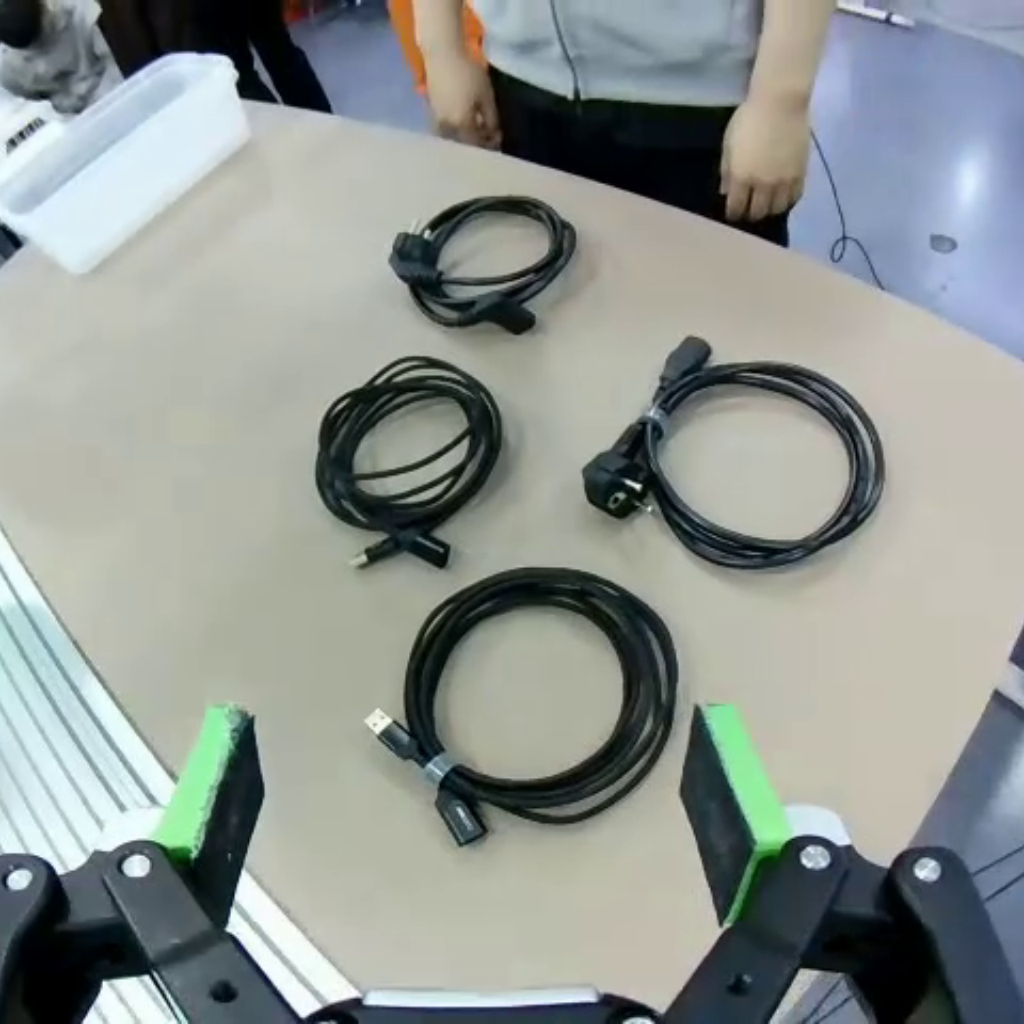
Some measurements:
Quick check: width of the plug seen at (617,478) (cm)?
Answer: 4.1 cm
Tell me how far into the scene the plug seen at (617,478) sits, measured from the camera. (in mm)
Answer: 467 mm
